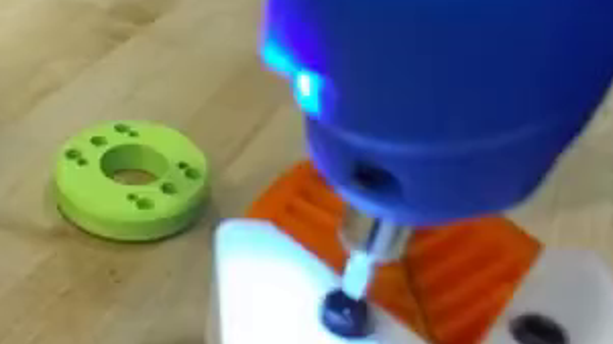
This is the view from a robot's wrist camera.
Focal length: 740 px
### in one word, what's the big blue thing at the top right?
screwdriver

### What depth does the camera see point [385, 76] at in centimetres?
approximately 11.3 cm

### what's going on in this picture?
a blue power screwdriver is held over a dark screw or knob on a white part, with orange ridged pieces behind it and a green ring on a wooden surface.

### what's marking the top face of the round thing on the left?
it has small holes spaced around its big center hole.

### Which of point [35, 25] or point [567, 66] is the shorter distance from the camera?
point [567, 66]

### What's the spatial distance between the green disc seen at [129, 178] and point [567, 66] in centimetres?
approximately 34.4 cm

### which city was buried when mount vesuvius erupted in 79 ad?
pompeii was buried, along with nearby towns like herculaneum.

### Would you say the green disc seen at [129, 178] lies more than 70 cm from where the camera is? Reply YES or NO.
NO

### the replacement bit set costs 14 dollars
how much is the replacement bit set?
14 dollars

